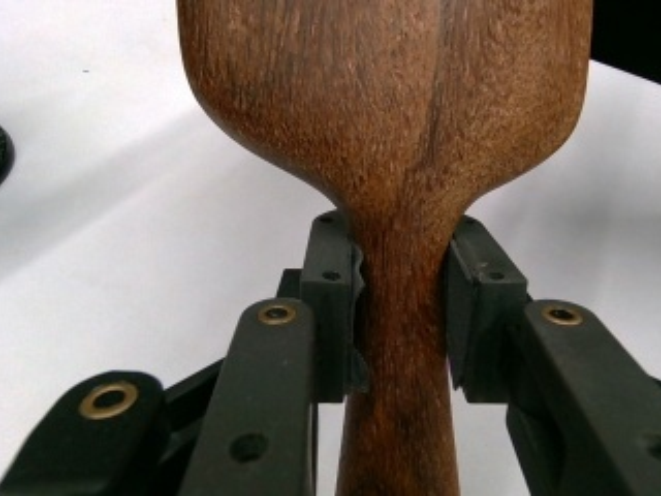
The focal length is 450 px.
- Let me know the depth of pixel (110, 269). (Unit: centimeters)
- around 18.4 centimeters
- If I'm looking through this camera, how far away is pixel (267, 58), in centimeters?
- around 7.2 centimeters
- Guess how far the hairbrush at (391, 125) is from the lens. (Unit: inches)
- around 2.9 inches
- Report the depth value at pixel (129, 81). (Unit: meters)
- around 0.270 meters
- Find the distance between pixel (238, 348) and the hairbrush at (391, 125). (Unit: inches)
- around 1.7 inches
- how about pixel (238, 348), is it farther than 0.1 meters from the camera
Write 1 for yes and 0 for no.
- 0
